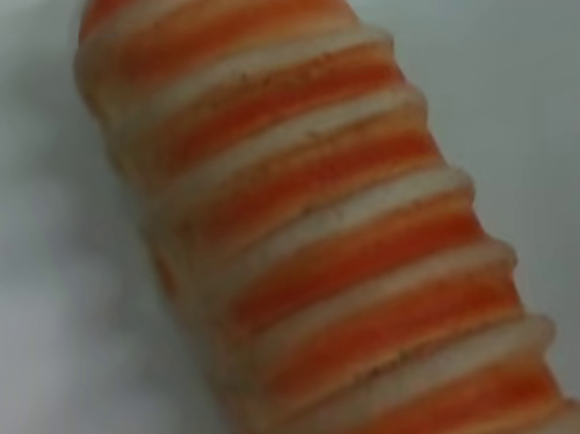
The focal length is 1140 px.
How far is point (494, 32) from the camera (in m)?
0.27
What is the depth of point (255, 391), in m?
0.20
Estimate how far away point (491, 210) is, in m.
0.25
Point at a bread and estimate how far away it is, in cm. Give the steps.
Location: (335, 277)
Edges: (179, 316), (468, 179)
Span in the image = √((468 - 179)² + (316 - 179)²) = 320 px
Real span ≈ 5.9 cm
Distance = focal length × real span / span in the image = 1140 × 5.9 / 320 = 21.0 cm
